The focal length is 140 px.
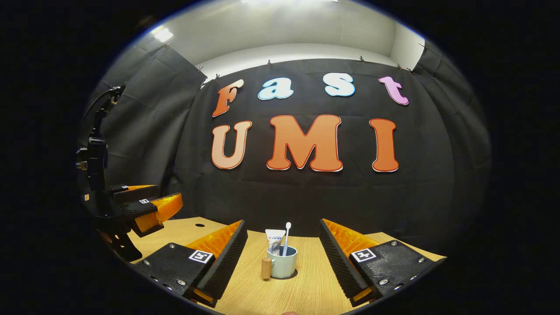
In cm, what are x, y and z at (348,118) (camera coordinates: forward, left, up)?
(62.2, -33.7, 24.8)

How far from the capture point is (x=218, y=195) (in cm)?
75.6

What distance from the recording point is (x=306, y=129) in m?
0.662

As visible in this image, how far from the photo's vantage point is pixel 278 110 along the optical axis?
73.5 cm

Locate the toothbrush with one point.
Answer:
[285, 244]

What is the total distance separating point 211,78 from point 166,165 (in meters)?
1.040

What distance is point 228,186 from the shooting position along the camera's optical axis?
748mm

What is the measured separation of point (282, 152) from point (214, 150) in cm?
46.5

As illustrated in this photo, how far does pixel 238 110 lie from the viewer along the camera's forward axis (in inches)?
32.52

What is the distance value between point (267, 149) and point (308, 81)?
1.827ft

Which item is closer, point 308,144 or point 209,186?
point 308,144

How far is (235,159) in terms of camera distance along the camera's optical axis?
0.758 meters

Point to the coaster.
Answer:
[291,277]

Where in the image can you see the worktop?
(306, 293)

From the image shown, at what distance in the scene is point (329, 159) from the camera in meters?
0.612

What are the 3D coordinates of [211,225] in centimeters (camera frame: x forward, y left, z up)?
(63.6, 40.1, -40.6)

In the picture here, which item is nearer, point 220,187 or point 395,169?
point 395,169

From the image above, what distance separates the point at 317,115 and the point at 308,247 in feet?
2.341

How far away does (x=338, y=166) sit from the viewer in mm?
597
